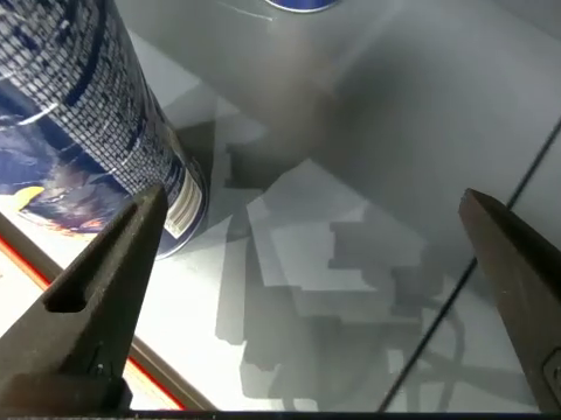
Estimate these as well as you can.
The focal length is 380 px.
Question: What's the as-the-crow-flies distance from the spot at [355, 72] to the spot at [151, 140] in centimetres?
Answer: My estimate is 16.4 centimetres.

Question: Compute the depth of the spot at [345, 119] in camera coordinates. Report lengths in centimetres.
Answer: The spot at [345, 119] sits about 24.1 centimetres away.

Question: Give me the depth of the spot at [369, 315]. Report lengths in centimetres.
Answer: Estimated at 20.2 centimetres.

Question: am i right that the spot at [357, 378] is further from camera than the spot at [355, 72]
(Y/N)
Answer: N.

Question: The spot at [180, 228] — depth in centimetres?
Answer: The camera is 19.4 centimetres from the spot at [180, 228].

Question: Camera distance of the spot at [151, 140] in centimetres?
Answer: Its depth is about 13.7 centimetres.

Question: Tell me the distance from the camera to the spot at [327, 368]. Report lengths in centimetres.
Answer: Somewhere near 19.3 centimetres.

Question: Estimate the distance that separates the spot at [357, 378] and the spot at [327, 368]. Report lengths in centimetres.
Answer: Close to 1.5 centimetres.

